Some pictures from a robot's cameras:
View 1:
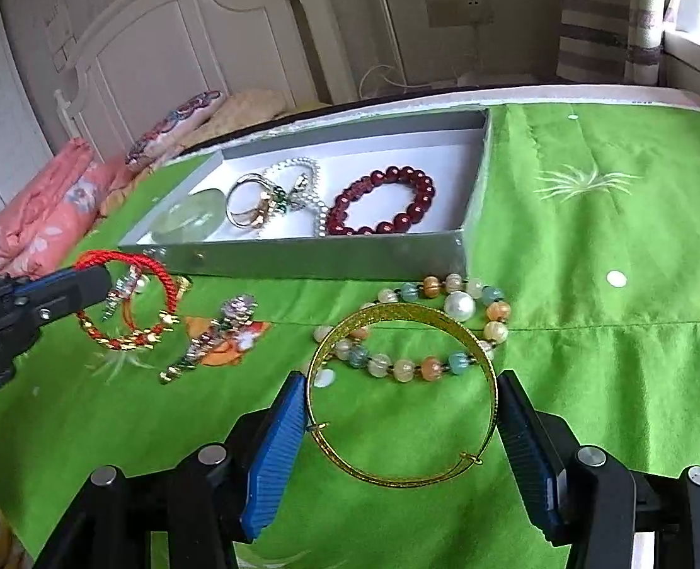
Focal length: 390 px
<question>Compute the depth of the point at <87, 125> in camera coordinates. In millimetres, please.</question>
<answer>About 1475 millimeters.</answer>
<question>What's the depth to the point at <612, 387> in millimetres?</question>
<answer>About 121 millimeters.</answer>
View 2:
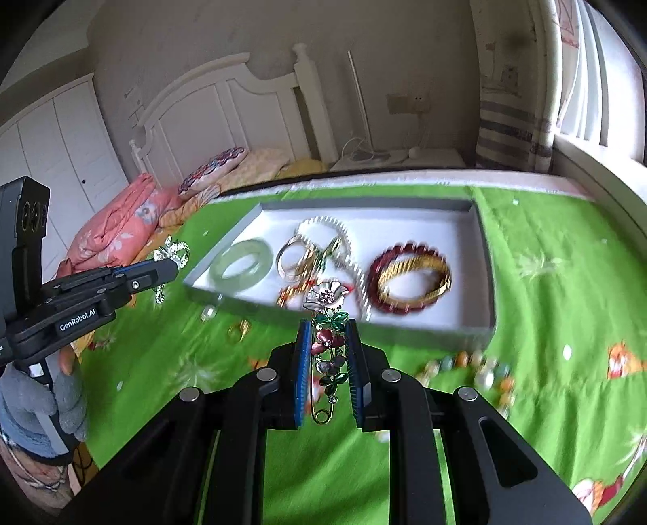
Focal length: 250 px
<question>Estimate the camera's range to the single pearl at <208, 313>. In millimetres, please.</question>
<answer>About 237 millimeters.</answer>
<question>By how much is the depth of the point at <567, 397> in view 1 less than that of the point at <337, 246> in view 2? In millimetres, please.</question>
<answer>142 millimeters.</answer>
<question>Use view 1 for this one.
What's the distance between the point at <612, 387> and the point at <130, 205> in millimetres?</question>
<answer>About 562 millimeters.</answer>
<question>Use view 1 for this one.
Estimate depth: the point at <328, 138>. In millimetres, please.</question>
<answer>About 358 millimeters.</answer>
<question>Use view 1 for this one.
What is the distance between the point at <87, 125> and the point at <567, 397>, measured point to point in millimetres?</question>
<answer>About 2104 millimeters.</answer>
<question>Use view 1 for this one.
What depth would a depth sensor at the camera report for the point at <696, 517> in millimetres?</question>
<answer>About 39 millimeters.</answer>
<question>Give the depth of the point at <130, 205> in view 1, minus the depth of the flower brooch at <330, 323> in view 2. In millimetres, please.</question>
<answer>352 millimeters.</answer>
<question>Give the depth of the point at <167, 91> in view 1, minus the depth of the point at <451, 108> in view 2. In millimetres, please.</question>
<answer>478 millimeters.</answer>
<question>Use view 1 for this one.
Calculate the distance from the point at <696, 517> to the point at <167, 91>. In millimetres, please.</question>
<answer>About 1619 millimeters.</answer>
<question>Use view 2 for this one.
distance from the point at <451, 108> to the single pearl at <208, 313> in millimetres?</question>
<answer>About 1066 millimeters.</answer>
